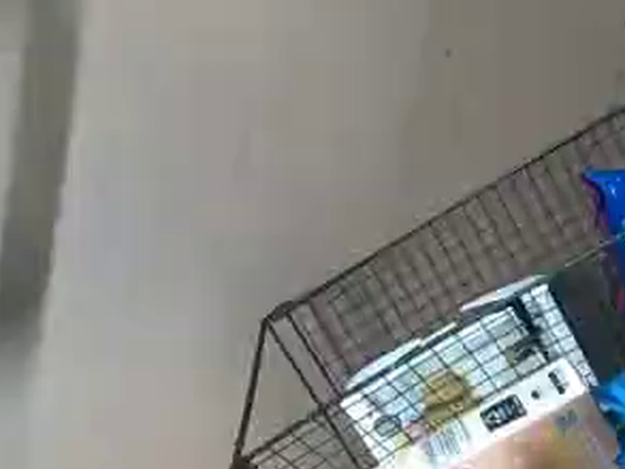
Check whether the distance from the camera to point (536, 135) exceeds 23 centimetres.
Yes.
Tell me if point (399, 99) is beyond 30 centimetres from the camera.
Yes.
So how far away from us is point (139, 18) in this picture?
60.9 centimetres.
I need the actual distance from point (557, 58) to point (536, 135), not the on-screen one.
5.3 centimetres.
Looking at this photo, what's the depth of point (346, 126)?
58.7 centimetres.
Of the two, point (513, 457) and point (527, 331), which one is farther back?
Point (527, 331).
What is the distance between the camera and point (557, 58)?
55.8 centimetres.
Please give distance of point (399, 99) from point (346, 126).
4.2 centimetres.
